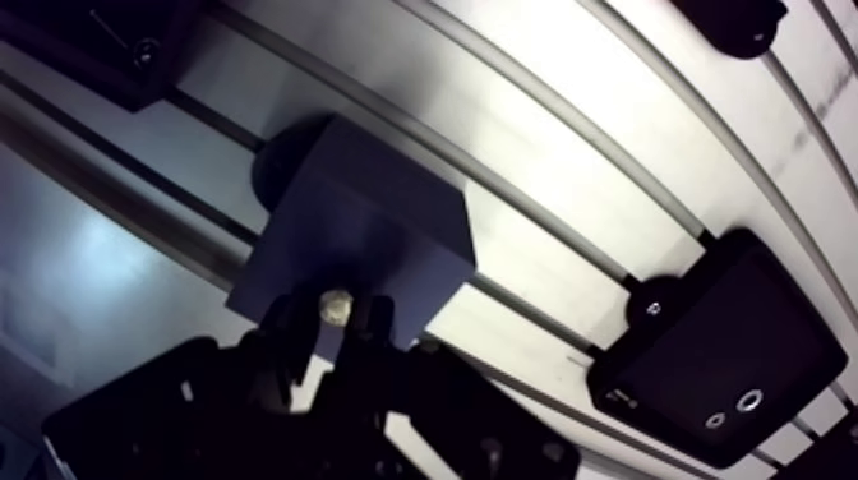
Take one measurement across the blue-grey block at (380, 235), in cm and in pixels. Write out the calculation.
Real size ≈ 7.6 cm
Edge pixels: (272, 214), (472, 253)
Size in pixels = √((472 − 272)² + (253 − 214)²) = 204 px
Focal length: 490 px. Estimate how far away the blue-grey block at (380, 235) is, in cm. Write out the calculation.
Distance = focal length × real size ÷ size in pixels = 490 × 7.6 ÷ 204 = 18.3 cm
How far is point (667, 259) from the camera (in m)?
0.257
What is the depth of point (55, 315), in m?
0.278
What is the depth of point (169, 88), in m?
0.219
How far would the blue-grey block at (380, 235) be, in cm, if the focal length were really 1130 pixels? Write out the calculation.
Distance = focal length × real size ÷ size in pixels = 1130 × 7.6 ÷ 204 = 42.1 cm
